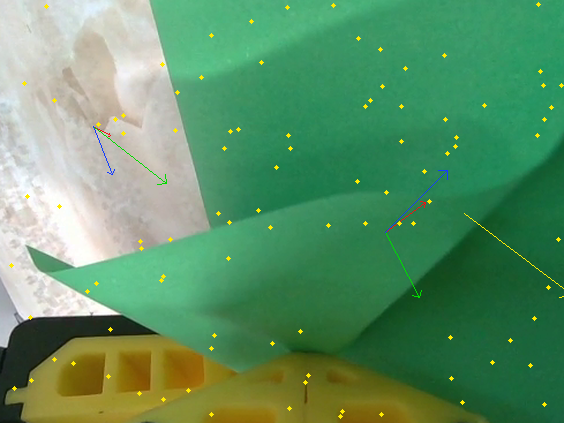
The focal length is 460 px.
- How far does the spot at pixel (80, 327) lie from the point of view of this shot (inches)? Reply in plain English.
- Roughly 4.6 inches.
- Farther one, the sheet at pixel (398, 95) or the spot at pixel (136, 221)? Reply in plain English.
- It would be the spot at pixel (136, 221).
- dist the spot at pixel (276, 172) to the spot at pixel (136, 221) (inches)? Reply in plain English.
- About 3.2 inches, straight-line.
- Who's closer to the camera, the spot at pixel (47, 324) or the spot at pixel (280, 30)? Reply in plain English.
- Closer: the spot at pixel (280, 30)
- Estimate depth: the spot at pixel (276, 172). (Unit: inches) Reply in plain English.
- Maybe 3.4 inches.
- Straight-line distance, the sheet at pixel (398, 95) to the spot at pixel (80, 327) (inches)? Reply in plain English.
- Around 3.8 inches.
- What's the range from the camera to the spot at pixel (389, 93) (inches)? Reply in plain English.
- About 2.5 inches from the camera.
